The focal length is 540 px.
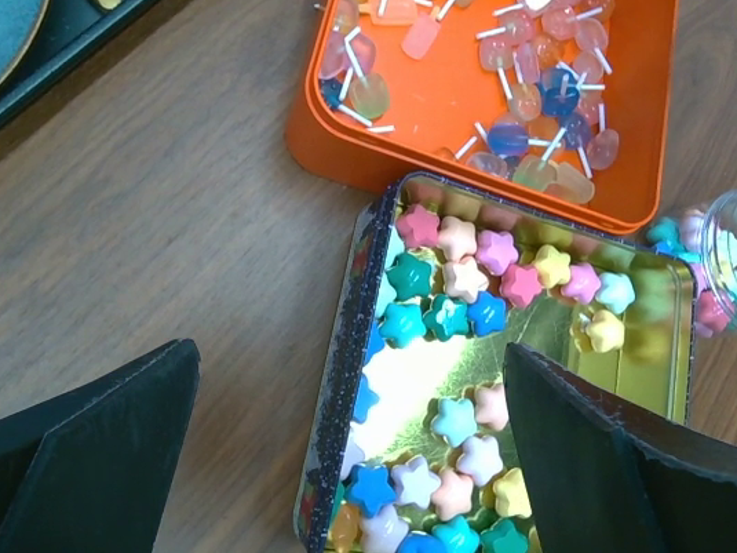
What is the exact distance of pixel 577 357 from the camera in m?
0.300

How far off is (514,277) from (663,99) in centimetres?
12.4

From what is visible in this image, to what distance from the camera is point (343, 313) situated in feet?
0.821

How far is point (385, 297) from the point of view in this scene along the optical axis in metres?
0.258

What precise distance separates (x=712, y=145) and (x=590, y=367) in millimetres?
195

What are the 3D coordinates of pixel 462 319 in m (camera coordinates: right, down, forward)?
(0.046, 0.021, 0.266)

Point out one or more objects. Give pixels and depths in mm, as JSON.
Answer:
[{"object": "orange tray", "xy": [646, 13], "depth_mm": 309}, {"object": "square dark-rimmed tin", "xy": [339, 385], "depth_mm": 226}]

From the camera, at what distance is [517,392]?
0.135 m

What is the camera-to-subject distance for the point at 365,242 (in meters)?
0.245

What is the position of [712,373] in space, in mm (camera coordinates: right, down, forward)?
(220, 62, 337)

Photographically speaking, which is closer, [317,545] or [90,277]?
[317,545]

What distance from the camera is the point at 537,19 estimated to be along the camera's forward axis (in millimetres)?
325

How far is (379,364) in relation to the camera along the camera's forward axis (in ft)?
0.862

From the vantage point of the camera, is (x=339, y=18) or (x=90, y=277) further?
(x=339, y=18)

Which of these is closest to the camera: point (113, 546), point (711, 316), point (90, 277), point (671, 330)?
point (113, 546)

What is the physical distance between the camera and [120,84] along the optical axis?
249mm

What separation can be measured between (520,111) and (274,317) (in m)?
0.183

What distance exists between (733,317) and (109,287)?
12.83 inches
